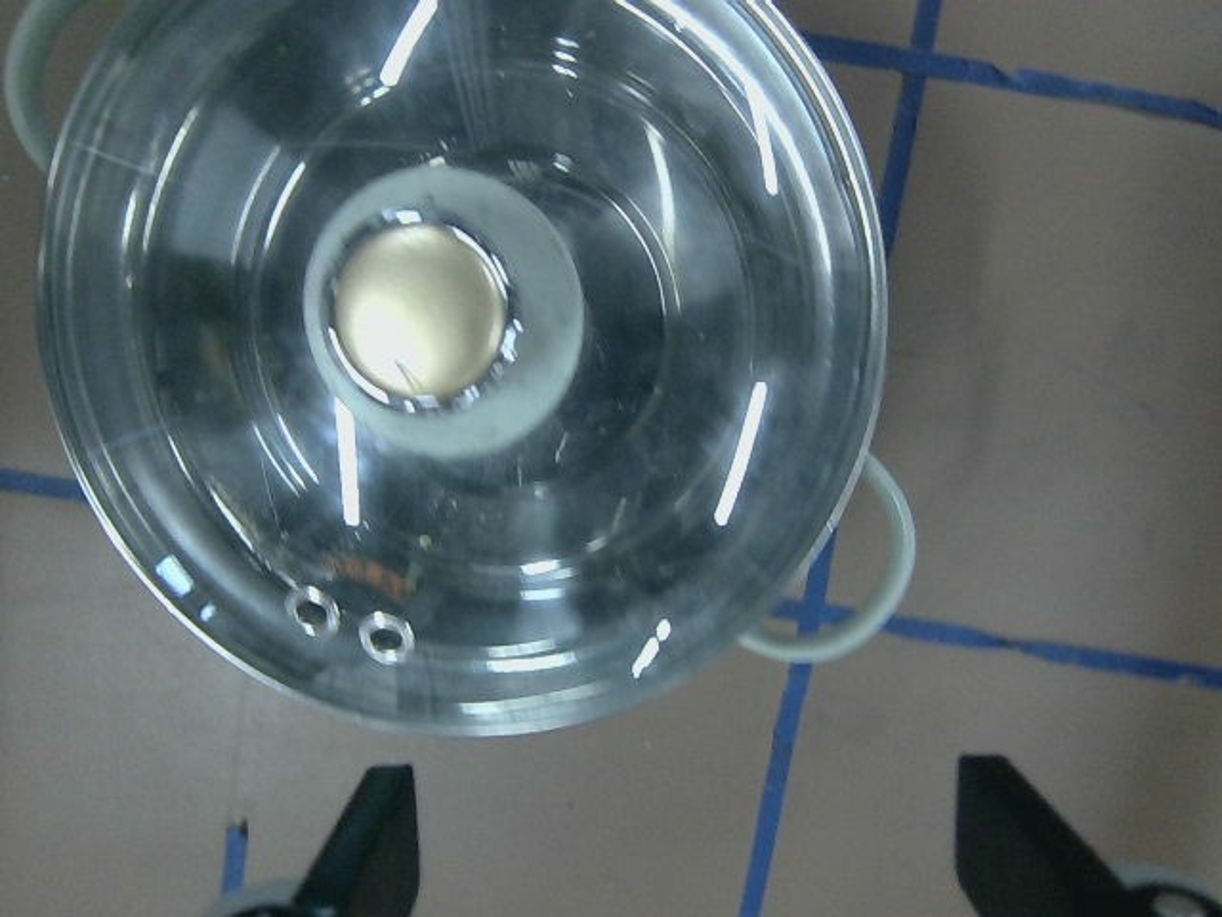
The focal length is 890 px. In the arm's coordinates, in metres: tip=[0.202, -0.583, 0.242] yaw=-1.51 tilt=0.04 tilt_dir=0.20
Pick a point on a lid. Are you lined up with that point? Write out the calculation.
Lid: pixel (464, 319)
Going straight down, the gripper lands at: (657, 619)
Gap right in the picture ≈ -0.043 m
Gap up in the picture ≈ 0.087 m
Picture right, in the arm's axes = (cos(yaw), sin(yaw)) = (cos(-1.51), sin(-1.51)) = (0.061, -0.998)
Picture up, in the arm's axes = (-sin(yaw), cos(yaw)) = (0.998, 0.061)
Move = gap right · picture right + gap up · picture up = -0.043 · (0.061, -0.998) + 0.087 · (0.998, 0.061) = (0.084, 0.048) m
New position = tip + move = (0.202, -0.583) + (0.084, 0.048) = (0.286, -0.535) m
Length of the move = √(0.084² + 0.048²) = 0.097 m
Lined up (within 0.02 m)? 0.097 ≥ 0.02, so no
